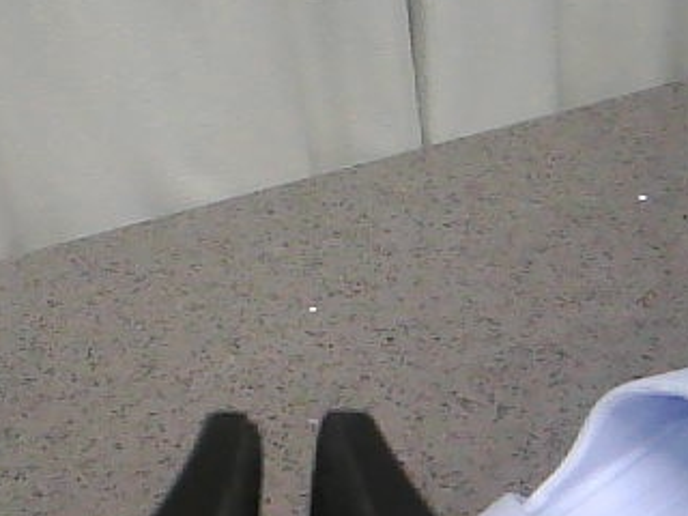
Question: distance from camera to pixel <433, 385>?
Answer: I'd say 0.477m.

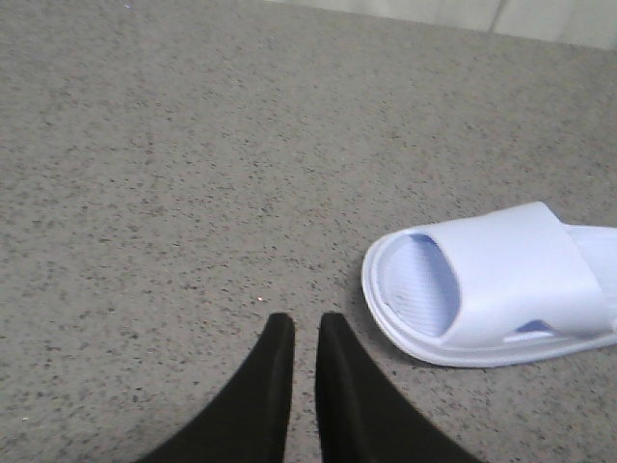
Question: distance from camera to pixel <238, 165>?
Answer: I'd say 0.363m.

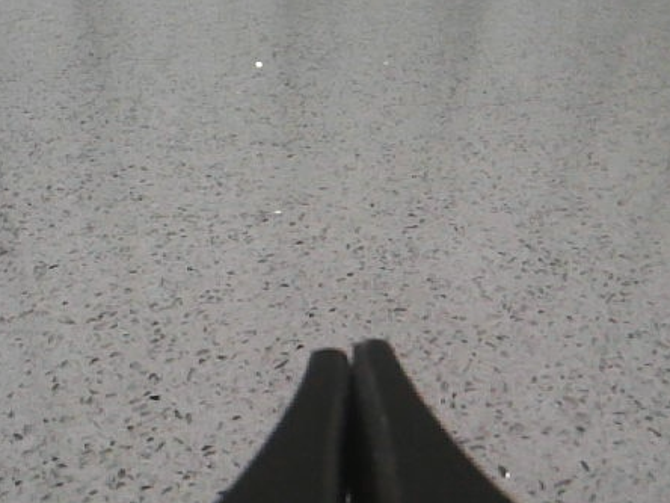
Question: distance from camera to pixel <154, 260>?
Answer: I'd say 0.252m.

